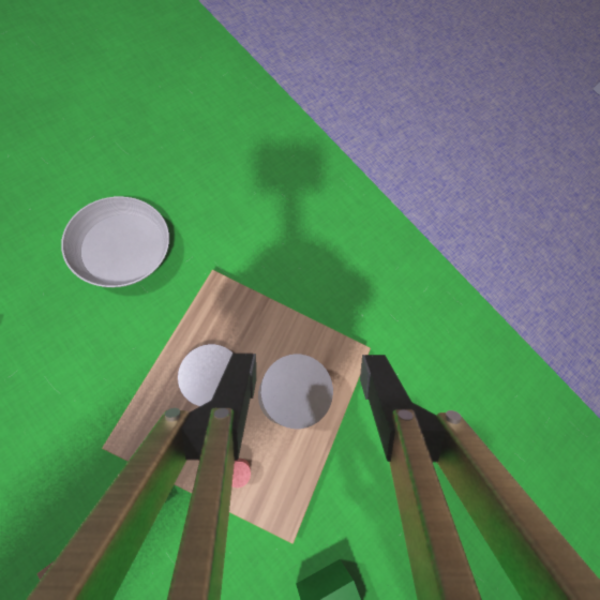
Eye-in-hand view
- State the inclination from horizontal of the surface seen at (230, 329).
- roughly 0°
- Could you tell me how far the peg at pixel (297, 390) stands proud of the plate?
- roughly 62 mm
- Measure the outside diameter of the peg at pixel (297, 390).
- roughly 50 mm
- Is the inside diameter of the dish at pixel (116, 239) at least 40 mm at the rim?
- yes
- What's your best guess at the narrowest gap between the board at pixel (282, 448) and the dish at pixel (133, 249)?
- roughly 42 mm
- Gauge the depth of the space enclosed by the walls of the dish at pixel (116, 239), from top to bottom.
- roughly 17 mm
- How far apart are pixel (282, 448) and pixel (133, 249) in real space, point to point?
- roughly 227 mm
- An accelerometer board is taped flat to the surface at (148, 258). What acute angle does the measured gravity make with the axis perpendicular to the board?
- roughly 0°
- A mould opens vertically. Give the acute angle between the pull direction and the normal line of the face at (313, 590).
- roughly 90°
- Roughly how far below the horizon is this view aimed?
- roughly 70°
